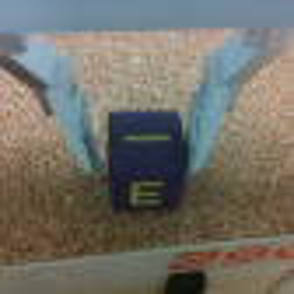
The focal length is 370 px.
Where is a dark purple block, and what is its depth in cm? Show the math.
Location: (148, 152)
Edge pixels: (147, 113), (147, 208)
Apparent size = 208 - 113 = 95 px
True size ~ 4.9 cm
Depth = focal length * true size / apparent size = 370 * 4.9 / 95 = 19.1 cm
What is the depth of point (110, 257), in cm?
17.3
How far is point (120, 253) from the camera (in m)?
0.172
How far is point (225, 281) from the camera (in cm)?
24.1
